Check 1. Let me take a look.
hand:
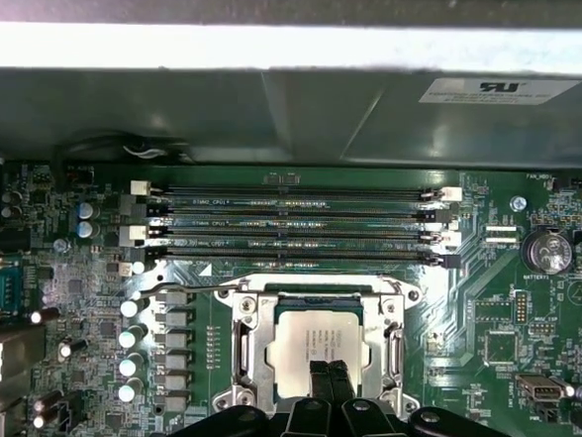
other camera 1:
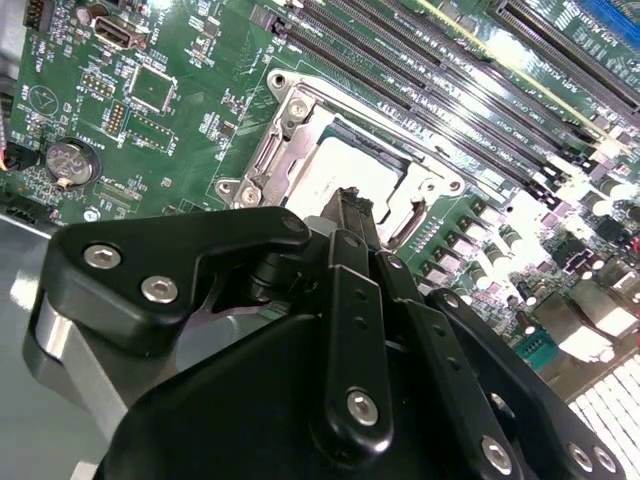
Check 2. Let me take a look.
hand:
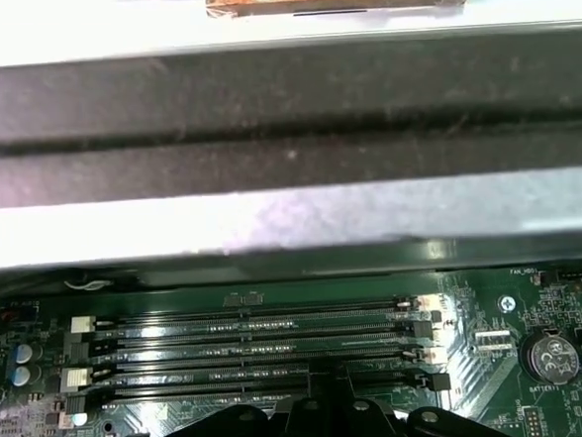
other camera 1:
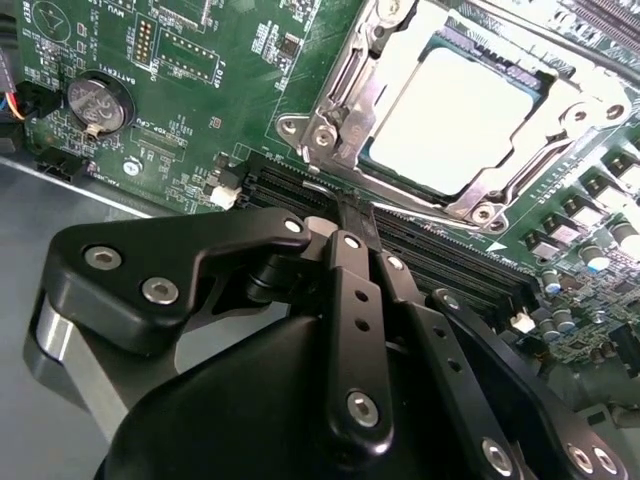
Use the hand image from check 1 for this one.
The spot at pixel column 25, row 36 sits 2 in from the camera.
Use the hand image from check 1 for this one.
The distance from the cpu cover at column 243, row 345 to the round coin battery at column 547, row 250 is 6 in.
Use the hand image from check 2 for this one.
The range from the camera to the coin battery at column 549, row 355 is 6 in.
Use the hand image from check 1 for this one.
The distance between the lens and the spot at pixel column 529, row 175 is 8 in.
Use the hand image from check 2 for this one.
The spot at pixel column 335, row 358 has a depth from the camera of 7 in.
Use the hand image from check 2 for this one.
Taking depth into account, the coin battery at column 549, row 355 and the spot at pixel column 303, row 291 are 4 in apart.
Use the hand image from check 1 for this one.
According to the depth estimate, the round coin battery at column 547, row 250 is 7 in from the camera.
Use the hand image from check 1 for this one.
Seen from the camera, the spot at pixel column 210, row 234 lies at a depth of 8 in.
